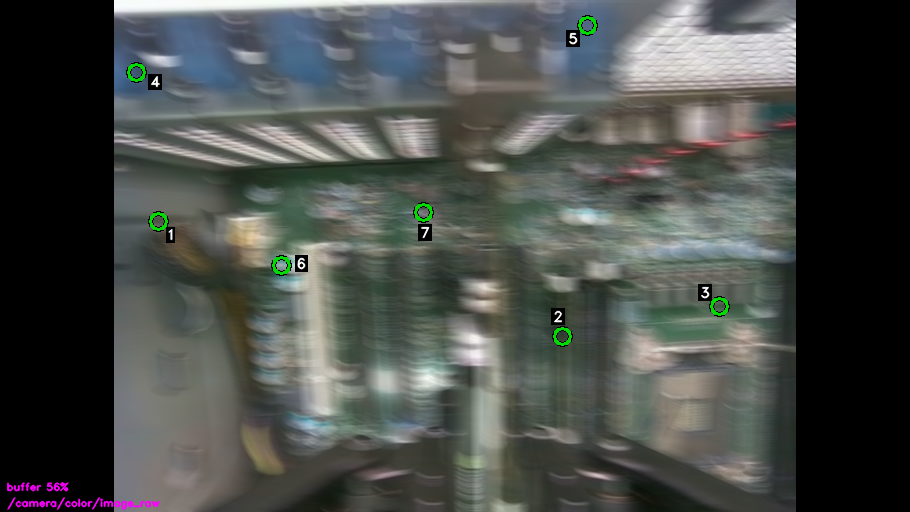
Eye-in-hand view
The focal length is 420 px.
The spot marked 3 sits 22.4cm from the camera.
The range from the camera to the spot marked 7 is 21.3cm.
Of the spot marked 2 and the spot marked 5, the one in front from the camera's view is the spot marked 5.
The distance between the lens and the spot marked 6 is 20.6cm.
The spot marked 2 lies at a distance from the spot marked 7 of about 9.4cm.
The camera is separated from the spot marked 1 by 15.5cm.
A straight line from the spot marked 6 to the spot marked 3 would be 23.0cm long.
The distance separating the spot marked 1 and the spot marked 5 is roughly 15.8cm.
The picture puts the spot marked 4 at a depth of 9.0cm.
